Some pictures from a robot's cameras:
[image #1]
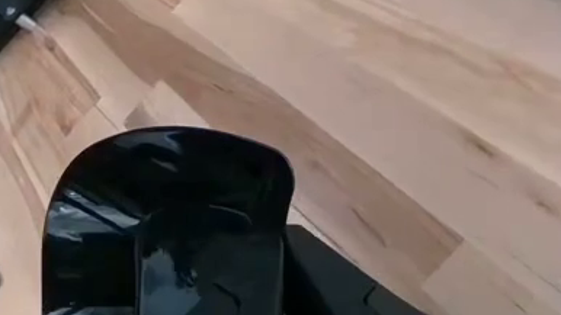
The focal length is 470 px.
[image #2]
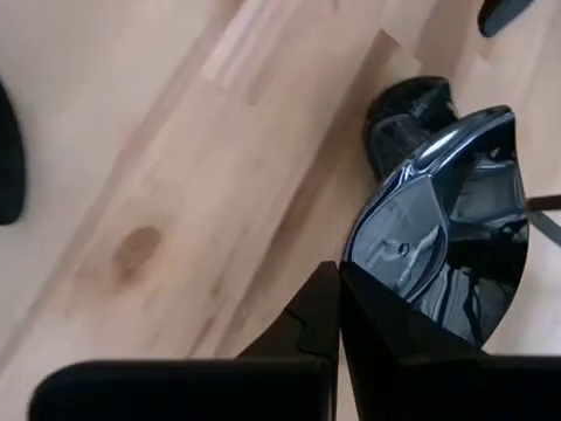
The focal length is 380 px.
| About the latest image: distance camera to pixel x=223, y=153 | 231 mm |
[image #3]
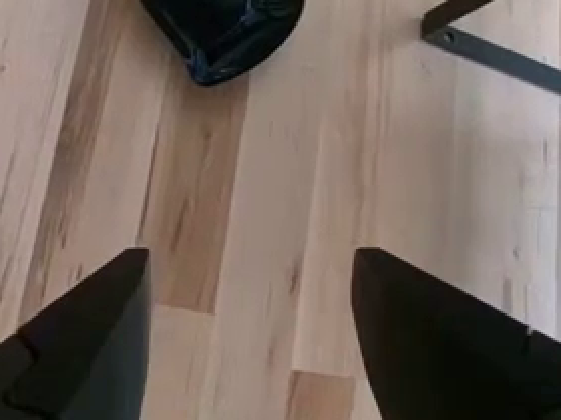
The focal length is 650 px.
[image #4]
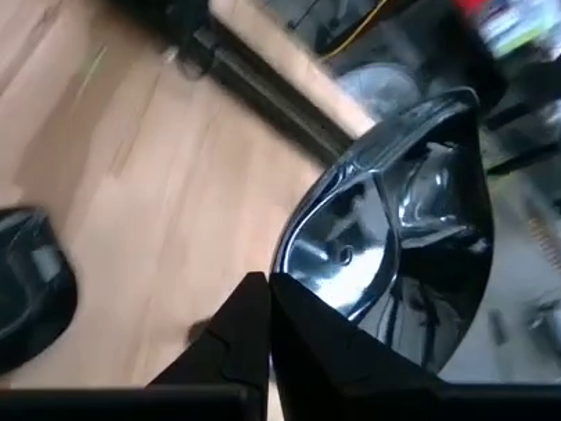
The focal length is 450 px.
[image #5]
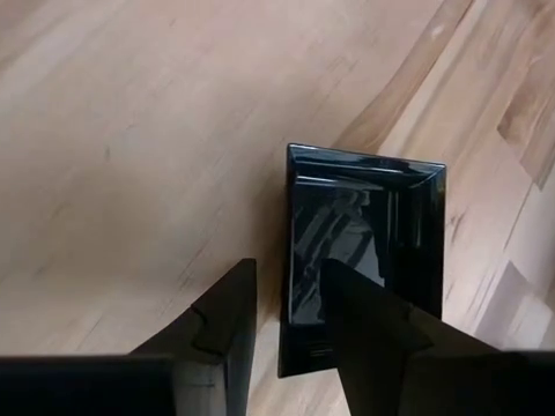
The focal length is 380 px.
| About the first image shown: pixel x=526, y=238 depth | 211 mm |
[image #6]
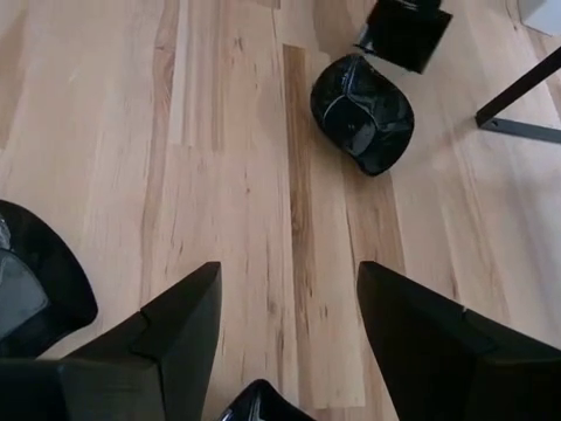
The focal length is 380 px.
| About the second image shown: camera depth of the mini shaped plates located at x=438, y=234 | 127 mm |
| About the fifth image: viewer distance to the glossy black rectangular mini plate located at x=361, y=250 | 130 mm |
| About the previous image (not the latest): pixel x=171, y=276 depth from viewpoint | 102 mm |
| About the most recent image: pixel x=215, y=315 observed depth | 95 mm |
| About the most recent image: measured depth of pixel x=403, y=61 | 334 mm |
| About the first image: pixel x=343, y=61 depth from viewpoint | 288 mm |
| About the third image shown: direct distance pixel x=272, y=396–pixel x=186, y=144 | 127 mm |
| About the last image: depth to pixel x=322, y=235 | 270 mm |
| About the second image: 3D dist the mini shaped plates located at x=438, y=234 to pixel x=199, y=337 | 151 mm |
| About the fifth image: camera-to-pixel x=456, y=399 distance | 47 mm |
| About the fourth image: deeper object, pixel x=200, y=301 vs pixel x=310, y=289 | Pixel x=200, y=301 |
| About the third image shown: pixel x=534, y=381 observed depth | 67 mm |
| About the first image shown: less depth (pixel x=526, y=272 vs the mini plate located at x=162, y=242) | The mini plate located at x=162, y=242 |
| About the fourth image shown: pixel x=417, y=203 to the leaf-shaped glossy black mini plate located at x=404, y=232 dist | 11 mm |
